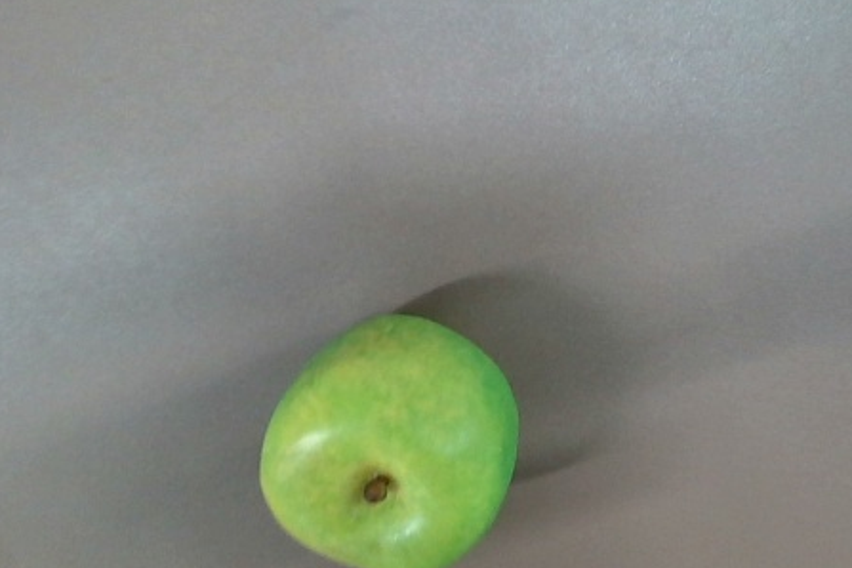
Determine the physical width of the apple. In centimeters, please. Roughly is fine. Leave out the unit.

7

